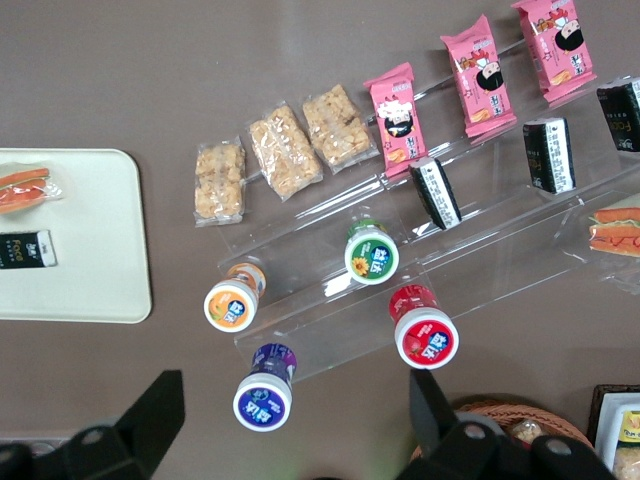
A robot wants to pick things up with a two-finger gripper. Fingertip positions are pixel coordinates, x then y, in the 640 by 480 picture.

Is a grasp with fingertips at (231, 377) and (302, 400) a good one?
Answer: Yes

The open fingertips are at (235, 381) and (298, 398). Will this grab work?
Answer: Yes

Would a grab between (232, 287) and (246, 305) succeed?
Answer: No

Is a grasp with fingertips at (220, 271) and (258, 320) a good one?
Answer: Yes

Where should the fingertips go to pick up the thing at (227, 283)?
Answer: [[199, 297], [276, 300]]

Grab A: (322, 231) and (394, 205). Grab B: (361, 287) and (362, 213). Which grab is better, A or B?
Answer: B

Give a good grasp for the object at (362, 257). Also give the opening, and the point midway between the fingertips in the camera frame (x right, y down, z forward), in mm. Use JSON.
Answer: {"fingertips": [[336, 258], [403, 242]], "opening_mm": 75, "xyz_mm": [49, 11, 419]}

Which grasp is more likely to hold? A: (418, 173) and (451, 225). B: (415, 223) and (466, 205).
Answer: B

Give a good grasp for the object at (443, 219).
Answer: [[411, 201], [454, 182]]

